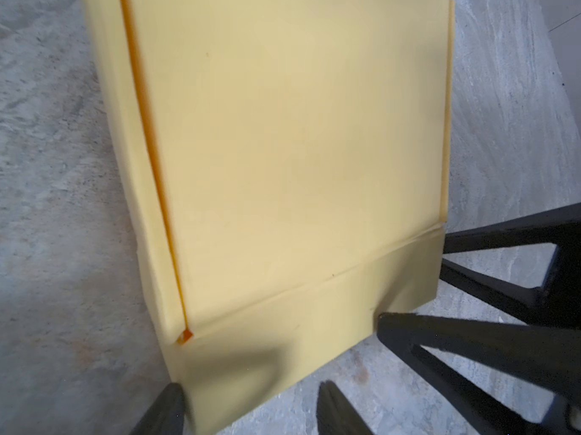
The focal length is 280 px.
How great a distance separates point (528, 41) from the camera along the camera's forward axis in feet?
1.482

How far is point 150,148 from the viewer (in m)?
0.070

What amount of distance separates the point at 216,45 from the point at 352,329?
11.6 cm

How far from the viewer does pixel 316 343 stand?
0.381ft

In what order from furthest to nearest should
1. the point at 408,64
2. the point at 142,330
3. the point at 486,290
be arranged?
the point at 486,290, the point at 408,64, the point at 142,330

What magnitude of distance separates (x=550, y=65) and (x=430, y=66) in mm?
486

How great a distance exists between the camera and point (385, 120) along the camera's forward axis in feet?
0.419

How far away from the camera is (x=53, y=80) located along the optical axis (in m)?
0.102

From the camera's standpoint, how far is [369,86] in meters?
0.120

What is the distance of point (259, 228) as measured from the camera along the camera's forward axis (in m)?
0.091

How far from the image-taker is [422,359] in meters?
0.132

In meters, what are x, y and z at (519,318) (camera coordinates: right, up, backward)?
(0.122, -0.052, -0.171)

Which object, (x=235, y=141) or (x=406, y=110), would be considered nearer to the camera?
(x=235, y=141)

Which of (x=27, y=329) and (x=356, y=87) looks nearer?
(x=27, y=329)

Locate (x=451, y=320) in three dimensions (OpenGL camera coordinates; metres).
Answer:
(0.062, -0.038, -0.119)

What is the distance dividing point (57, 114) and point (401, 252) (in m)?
0.158

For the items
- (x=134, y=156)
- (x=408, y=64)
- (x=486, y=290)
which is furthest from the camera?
(x=486, y=290)

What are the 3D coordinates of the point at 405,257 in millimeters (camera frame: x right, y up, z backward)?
(55, -19, -147)

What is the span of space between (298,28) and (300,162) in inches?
1.56

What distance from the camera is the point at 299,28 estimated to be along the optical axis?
0.318ft

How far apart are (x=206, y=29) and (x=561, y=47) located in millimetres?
707

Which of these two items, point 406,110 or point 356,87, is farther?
point 406,110
